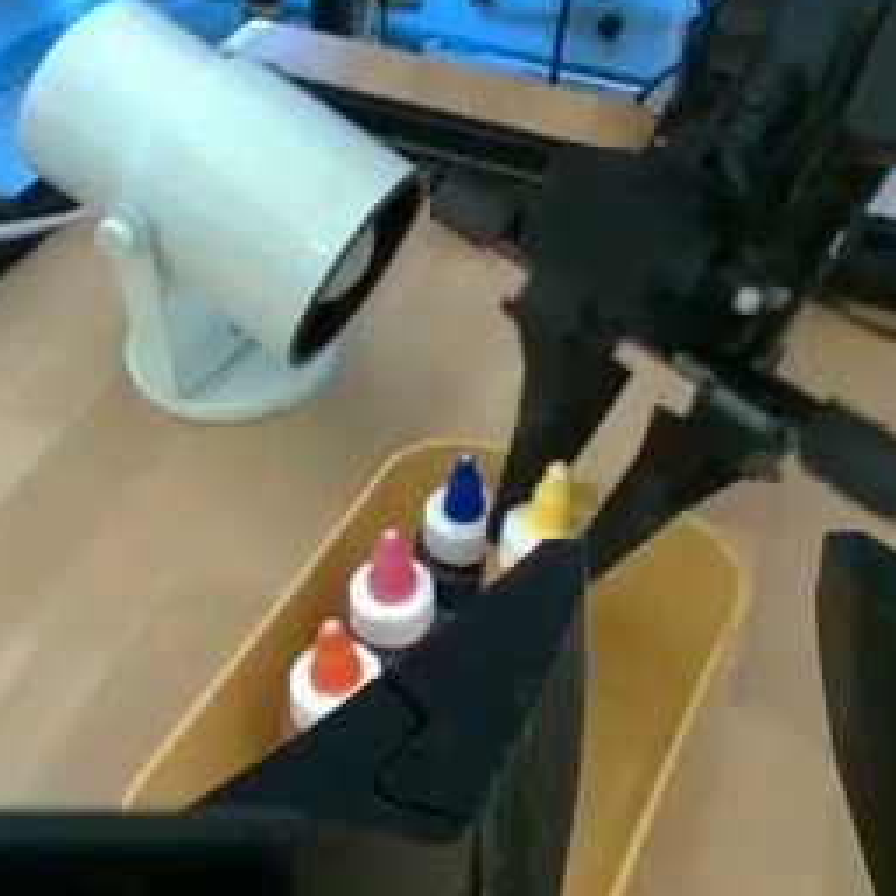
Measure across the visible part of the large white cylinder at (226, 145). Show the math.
Actual span ≈ 9.3 cm
Opposite edges: (157, 249), (276, 72)
Apparent span = √((276 - 157)² + (249 - 72)²) = 213 px
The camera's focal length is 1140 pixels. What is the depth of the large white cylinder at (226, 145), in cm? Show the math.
Distance from the camera = focal length · actual span / apparent span = 1140 · 9.3 / 213 = 49.8 cm
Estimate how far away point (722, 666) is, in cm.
47.8
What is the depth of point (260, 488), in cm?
52.2
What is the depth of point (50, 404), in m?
0.543
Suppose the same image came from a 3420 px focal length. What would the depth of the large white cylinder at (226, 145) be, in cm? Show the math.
Distance from the camera = focal length · actual span / apparent span = 3420 · 9.3 / 213 = 149.3 cm
